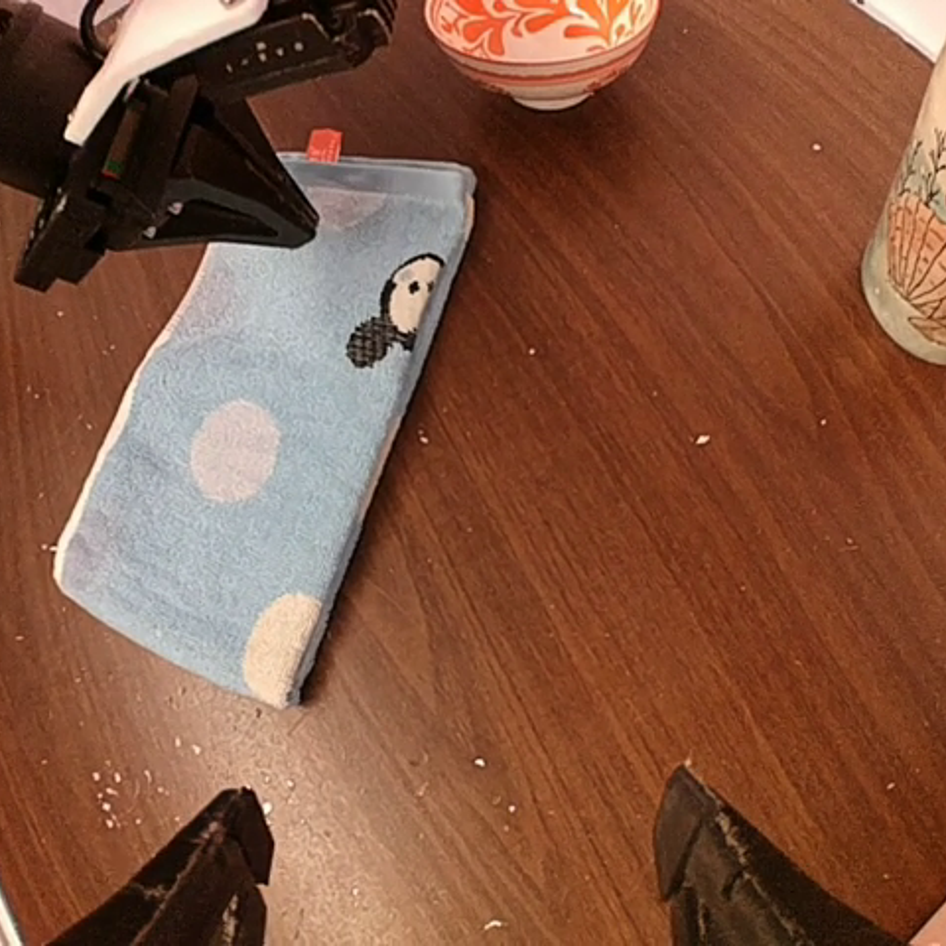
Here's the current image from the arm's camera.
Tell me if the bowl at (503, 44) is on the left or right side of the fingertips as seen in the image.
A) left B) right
B)
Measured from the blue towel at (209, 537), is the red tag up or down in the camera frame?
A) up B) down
A)
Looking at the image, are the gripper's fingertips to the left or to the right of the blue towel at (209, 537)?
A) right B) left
A)
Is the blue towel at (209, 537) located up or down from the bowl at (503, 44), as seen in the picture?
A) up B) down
B)
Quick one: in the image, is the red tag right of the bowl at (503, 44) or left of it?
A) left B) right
A)
